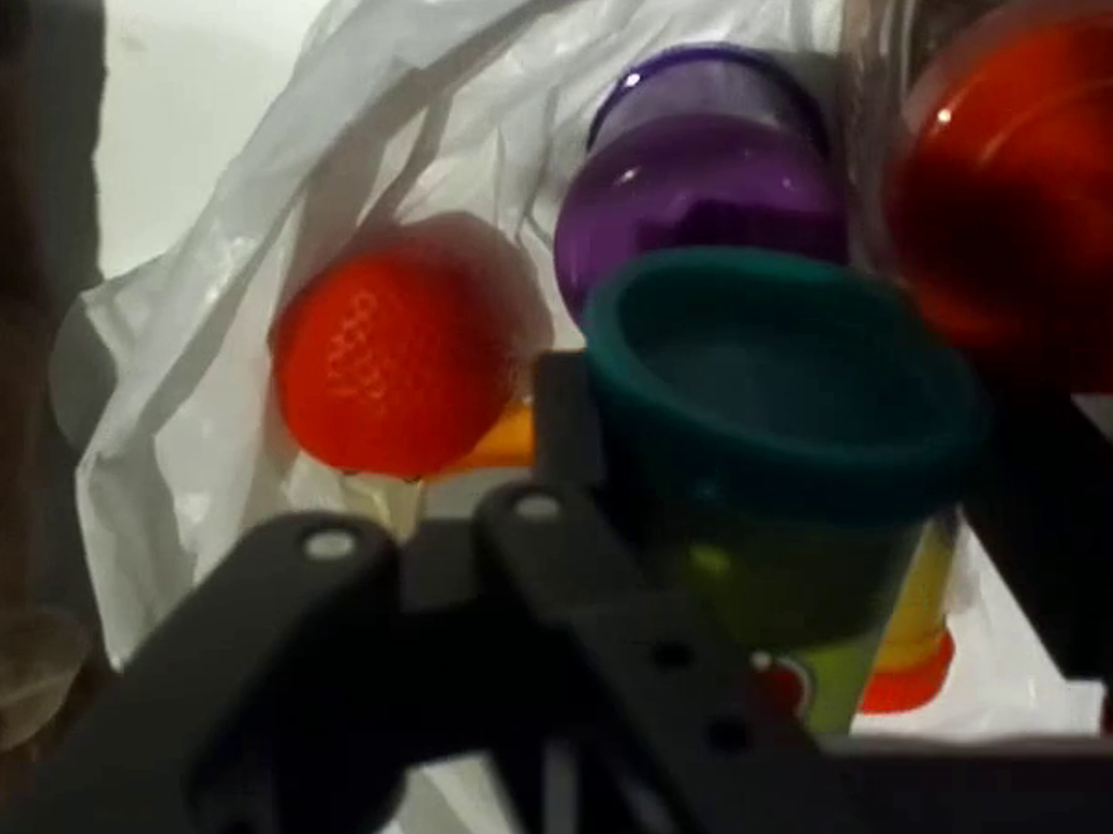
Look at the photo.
### If you flipped this picture across its vertical axis, on which side of the teal lid would the red ball be: left or right?
right

### Splitting the picture with one vertical line so the teal lid and the red ball land on different sides, which side gets the teal lid: right or left?
right

### Making a collage where they overlap and the real depth order is kept, which of the red ball or the teal lid goes in front?
the teal lid

